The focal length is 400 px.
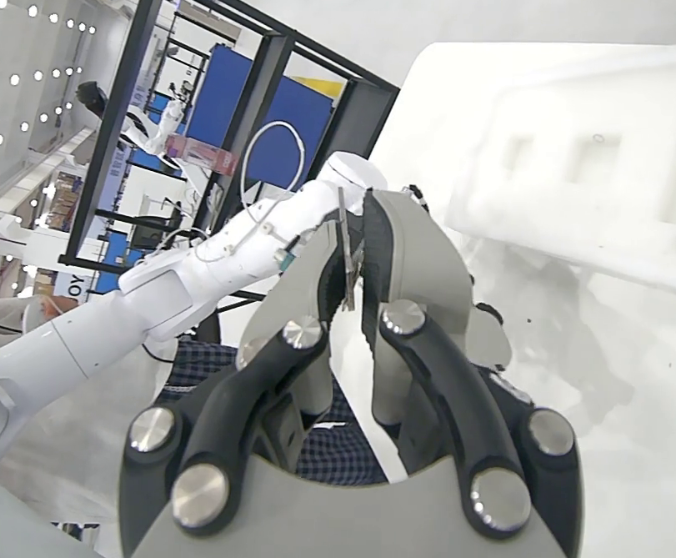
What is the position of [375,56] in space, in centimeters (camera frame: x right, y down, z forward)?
(19.2, -124.2, 204.2)

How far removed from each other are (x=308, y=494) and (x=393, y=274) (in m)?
0.051

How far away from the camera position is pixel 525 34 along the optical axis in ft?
4.083

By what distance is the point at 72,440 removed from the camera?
2.394 ft

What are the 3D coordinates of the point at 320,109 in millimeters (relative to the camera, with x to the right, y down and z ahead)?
(-107, -887, 1984)

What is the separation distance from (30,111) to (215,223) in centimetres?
628.9

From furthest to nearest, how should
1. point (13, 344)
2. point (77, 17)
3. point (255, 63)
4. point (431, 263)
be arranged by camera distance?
point (77, 17), point (255, 63), point (13, 344), point (431, 263)

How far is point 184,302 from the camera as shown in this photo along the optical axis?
536mm

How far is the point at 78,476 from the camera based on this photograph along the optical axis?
726 mm

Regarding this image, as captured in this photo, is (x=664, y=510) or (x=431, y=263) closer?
(x=431, y=263)

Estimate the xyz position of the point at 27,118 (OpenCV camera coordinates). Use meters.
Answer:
(-4.404, -2.235, 5.427)

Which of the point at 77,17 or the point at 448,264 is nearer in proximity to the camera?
the point at 448,264

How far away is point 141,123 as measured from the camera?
2250 mm

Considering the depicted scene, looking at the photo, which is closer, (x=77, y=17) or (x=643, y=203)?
(x=643, y=203)

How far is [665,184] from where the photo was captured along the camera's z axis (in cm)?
29.2

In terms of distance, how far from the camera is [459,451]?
66 millimetres

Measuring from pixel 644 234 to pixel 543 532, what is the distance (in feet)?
1.114

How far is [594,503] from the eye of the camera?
34.0 centimetres

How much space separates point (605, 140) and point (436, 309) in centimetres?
36.1

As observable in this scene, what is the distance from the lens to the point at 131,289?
53.6cm

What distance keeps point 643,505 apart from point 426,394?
1.170 feet

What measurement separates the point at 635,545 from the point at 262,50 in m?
1.307

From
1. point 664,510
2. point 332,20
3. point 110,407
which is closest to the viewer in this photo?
point 664,510
